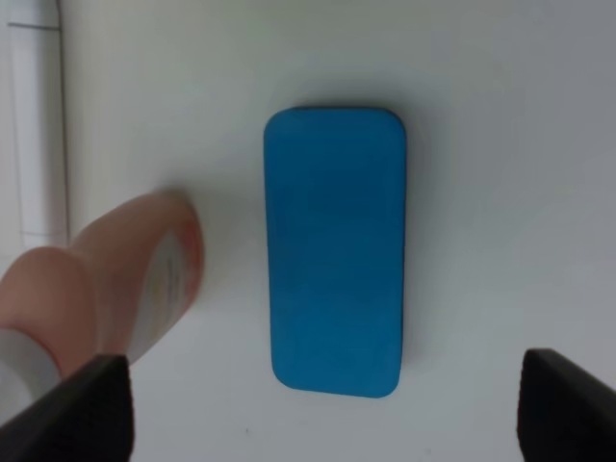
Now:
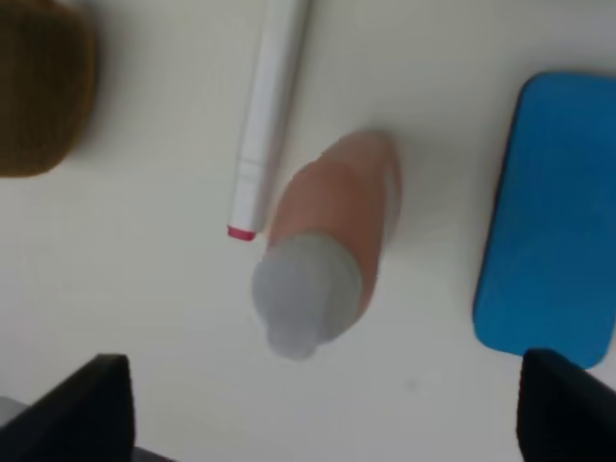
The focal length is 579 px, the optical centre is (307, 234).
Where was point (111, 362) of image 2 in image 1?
on the gripper
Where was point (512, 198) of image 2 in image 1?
[275, 242]
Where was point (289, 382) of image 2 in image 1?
hidden
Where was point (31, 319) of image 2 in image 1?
out of view
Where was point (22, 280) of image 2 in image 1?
out of view
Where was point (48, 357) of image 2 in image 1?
out of view
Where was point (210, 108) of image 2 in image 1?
out of view
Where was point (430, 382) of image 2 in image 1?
[259, 428]
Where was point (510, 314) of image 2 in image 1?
[300, 354]
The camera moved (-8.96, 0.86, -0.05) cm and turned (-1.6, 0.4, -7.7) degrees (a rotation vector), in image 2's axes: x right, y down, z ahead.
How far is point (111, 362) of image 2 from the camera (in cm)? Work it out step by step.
Same point in image 1: it moves with the camera, so can't triangulate
Depth by eye ≈ 11.1 cm
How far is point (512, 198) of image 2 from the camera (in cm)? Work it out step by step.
Same point in image 1: (275, 242)
Lens distortion: small
Corrected for the turn = (275, 242) rotated by (1.6, -0.4, 7.7) degrees = (271, 221)
Shift in x = 271 − 512 = -241 px
Pixels from centre = 271 − 307 = -36 px
Depth = (focal length × move right − pixels from centre × move ahead) / shift = (579 × (-8.96) − (-36) × (-0.05)) / (-241) = (-5187.84 − 1.8) / (-241) = -5189.64 / (-241) = 21.5 cm
